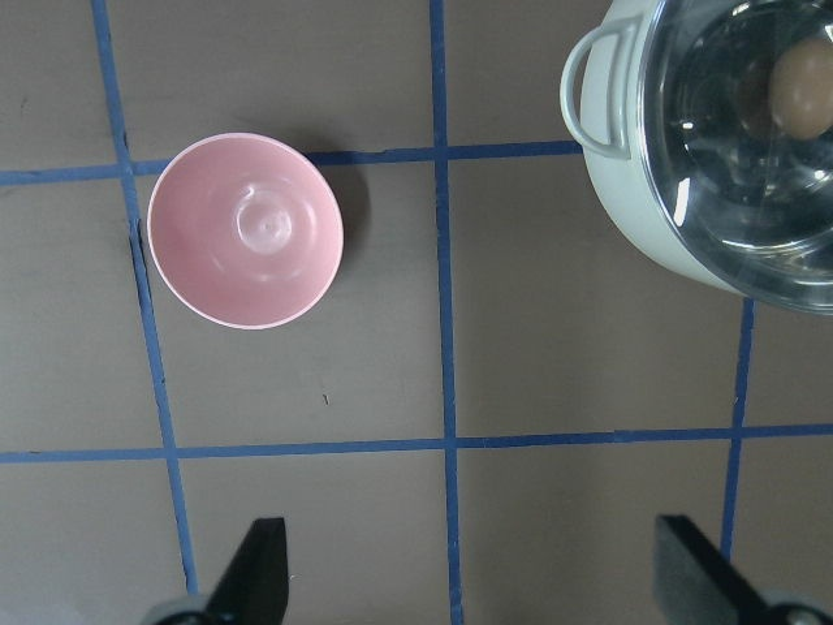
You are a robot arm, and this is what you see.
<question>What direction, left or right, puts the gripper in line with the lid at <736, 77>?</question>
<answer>Right</answer>
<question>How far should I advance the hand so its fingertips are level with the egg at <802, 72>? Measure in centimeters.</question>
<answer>22.0 cm</answer>
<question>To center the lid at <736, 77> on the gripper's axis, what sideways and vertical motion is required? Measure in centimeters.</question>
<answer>Right: 18.8 cm and up: 18.4 cm</answer>
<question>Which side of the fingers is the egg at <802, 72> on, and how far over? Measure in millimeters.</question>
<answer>Right: 218 mm</answer>
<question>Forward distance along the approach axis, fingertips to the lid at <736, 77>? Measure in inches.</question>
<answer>9.5 in</answer>
